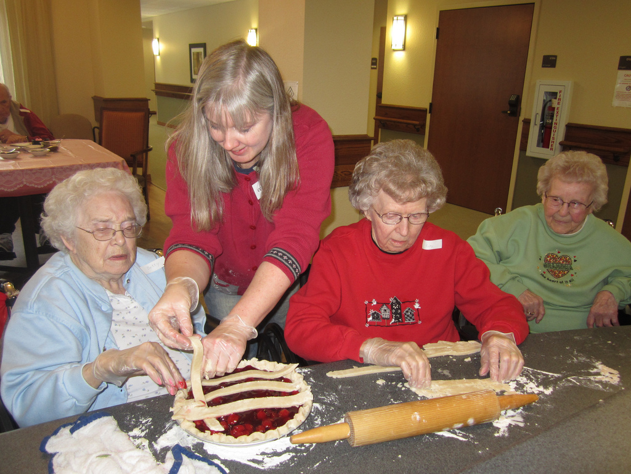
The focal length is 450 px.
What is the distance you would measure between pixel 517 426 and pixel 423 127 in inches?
216

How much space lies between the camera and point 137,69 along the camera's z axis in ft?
20.7

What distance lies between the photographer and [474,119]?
5.46 meters

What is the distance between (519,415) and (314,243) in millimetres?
731

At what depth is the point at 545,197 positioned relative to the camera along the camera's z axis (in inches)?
79.4

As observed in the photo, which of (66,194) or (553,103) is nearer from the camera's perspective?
(66,194)

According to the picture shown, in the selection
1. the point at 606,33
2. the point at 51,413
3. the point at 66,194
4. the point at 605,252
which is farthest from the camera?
the point at 606,33

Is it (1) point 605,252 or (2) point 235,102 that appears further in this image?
(1) point 605,252

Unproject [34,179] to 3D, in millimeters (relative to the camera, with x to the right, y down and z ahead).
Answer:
(-1917, -388, 3076)

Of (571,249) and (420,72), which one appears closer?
(571,249)

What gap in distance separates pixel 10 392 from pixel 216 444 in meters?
0.61

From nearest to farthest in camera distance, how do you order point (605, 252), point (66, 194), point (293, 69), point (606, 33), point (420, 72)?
point (66, 194) < point (605, 252) < point (293, 69) < point (606, 33) < point (420, 72)

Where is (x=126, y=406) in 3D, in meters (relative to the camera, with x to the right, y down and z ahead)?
(-0.44, 0.40, 1.05)

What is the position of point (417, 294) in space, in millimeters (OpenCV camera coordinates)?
(358, 200, 1586)

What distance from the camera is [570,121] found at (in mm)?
4422

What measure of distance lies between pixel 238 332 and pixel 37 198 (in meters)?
3.34

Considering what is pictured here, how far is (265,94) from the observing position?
1295mm

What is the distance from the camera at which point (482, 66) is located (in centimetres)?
524

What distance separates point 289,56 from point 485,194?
3352 millimetres

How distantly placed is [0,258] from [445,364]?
3949 millimetres

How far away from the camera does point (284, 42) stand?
10.6 feet

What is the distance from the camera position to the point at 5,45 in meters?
5.79

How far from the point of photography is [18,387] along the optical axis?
1141 mm
